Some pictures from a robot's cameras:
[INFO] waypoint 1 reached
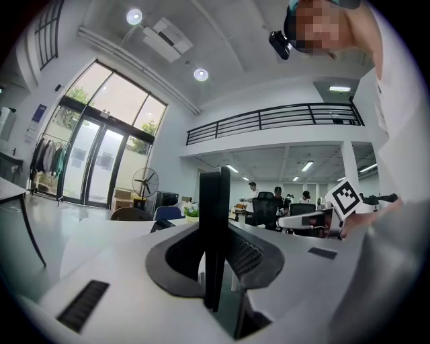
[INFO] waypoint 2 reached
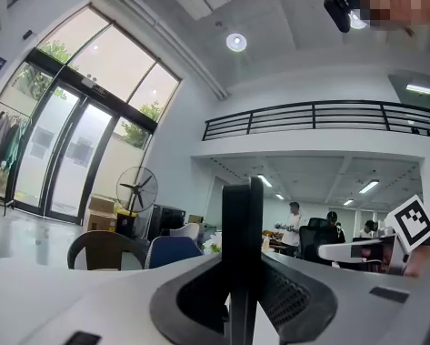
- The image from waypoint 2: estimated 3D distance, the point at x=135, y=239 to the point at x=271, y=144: 3.40 m
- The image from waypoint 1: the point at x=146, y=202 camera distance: 2.78 m
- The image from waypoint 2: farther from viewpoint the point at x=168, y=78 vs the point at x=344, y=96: the point at x=168, y=78
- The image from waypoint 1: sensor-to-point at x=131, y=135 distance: 2.71 m
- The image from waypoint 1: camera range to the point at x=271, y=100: 2.60 m
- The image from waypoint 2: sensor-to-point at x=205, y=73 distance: 3.77 m
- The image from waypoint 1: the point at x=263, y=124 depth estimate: 2.61 m
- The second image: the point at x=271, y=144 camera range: 2.54 m
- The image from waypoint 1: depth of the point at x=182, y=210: 0.77 m
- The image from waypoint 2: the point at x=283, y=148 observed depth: 2.36 m
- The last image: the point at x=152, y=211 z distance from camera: 2.62 m
